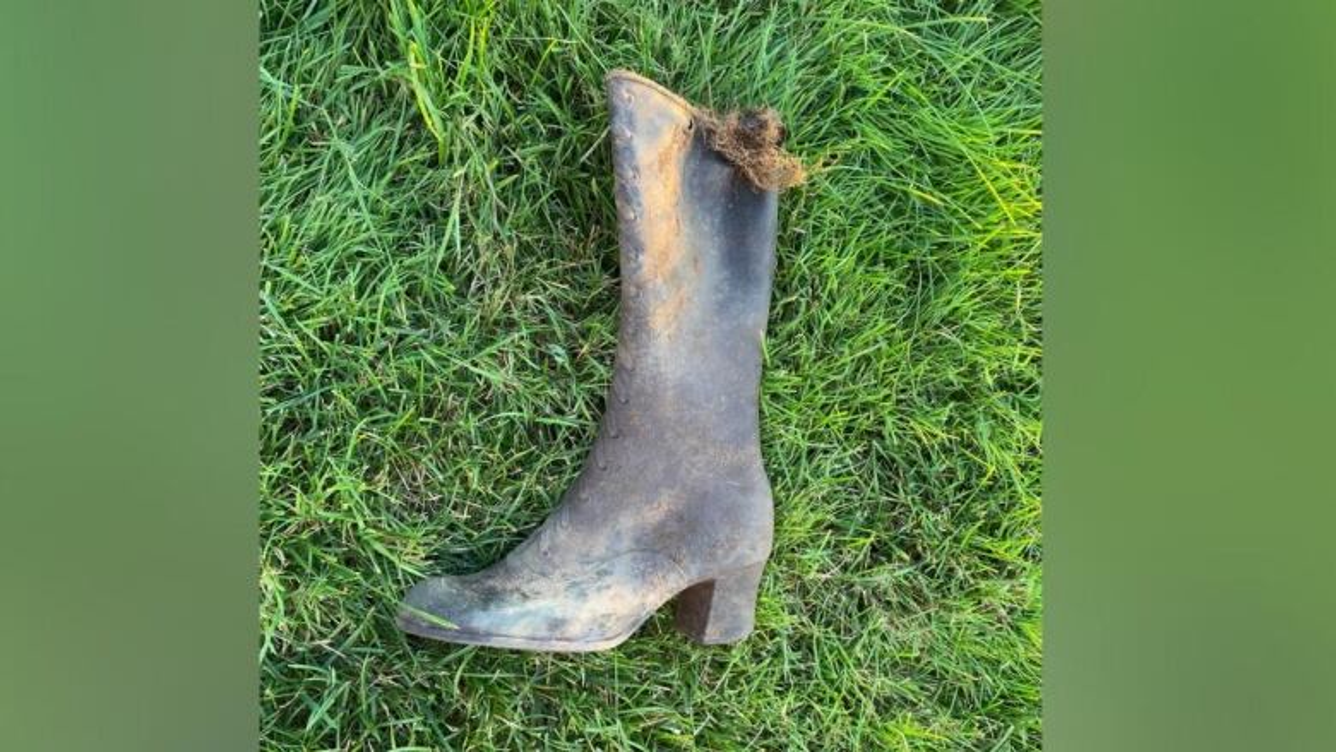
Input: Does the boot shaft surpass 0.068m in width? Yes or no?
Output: Yes.
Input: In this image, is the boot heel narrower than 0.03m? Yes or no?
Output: No.
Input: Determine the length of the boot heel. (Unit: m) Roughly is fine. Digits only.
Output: 0.07
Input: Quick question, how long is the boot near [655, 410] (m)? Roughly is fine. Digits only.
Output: 0.35
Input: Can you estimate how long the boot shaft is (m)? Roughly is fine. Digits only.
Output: 0.23
